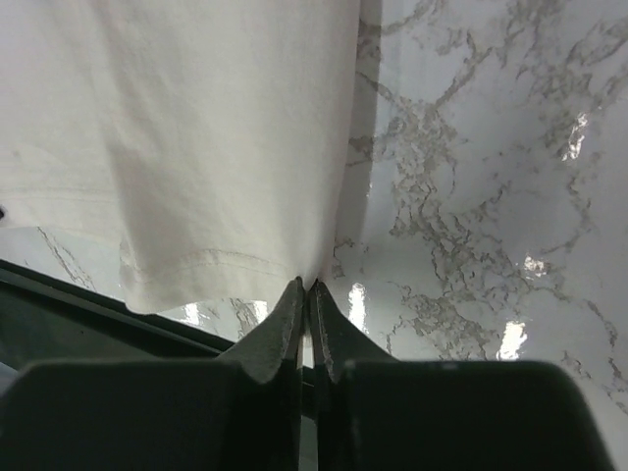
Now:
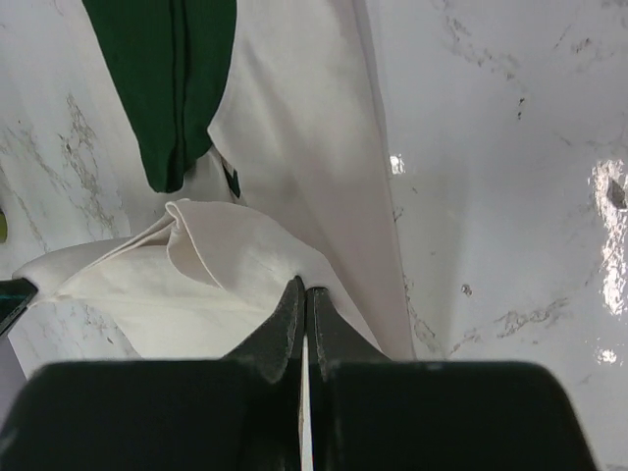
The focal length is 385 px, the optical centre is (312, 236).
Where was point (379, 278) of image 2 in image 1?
out of view
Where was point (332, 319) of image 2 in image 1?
on the gripper
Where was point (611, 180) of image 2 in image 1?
out of view
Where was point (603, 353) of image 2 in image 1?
out of view
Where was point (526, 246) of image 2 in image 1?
out of view
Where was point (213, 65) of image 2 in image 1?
out of view
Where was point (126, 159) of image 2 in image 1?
out of view
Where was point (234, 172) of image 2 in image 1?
out of view
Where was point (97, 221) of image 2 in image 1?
out of view
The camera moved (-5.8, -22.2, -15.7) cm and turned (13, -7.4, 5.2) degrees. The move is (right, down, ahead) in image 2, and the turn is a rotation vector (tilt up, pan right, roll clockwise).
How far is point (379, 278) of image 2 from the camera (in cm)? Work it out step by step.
Match in image 1: out of view, so can't triangulate
Depth ≈ 23.2 cm
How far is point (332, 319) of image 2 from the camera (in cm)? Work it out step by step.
Match in image 1: it moves with the camera, so can't triangulate
Depth ≈ 10.3 cm
